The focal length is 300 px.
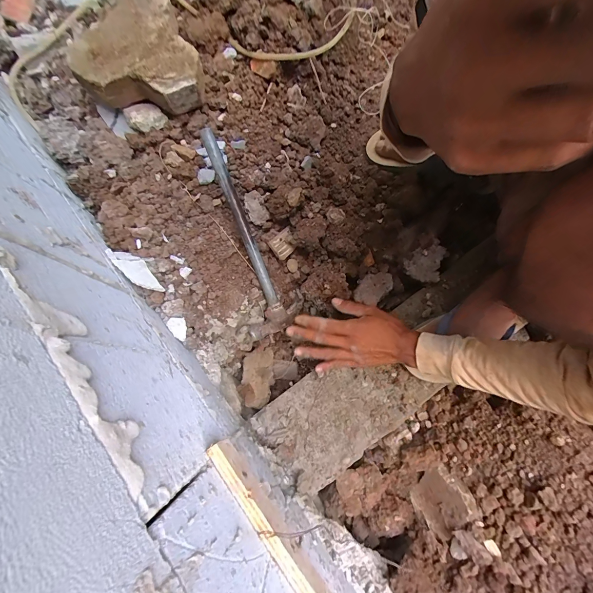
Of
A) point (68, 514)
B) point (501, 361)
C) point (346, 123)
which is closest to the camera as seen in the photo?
point (68, 514)

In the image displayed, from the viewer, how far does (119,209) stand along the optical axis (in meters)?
0.483

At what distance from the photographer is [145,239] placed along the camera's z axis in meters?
0.456

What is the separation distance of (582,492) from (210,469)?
49.0 cm

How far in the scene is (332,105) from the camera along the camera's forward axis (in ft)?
2.018

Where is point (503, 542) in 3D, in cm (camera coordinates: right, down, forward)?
(28.3, 33.6, 41.2)

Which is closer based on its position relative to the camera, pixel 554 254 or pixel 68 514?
pixel 68 514

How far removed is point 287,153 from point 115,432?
52.1 centimetres

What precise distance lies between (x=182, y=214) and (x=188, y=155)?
0.116 meters

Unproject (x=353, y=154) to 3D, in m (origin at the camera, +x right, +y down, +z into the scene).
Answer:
(0.122, -0.301, 0.635)

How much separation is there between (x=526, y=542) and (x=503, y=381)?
0.227 metres

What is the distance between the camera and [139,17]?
1.567 ft

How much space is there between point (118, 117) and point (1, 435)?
1.956 ft

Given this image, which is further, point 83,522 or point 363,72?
point 363,72

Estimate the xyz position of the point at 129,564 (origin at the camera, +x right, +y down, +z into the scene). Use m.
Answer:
(-0.076, 0.122, 0.141)

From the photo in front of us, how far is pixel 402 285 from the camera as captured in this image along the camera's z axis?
0.575 metres

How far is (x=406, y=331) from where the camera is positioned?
0.449m

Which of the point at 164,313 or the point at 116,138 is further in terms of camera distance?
the point at 116,138

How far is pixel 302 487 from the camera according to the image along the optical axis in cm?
45.4

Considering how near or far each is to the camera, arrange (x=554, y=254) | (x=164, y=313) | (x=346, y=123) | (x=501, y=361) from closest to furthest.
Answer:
(x=554, y=254)
(x=501, y=361)
(x=164, y=313)
(x=346, y=123)

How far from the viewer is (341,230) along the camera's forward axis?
1.733 ft

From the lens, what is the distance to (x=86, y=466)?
15.6 cm

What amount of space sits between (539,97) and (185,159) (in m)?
0.521
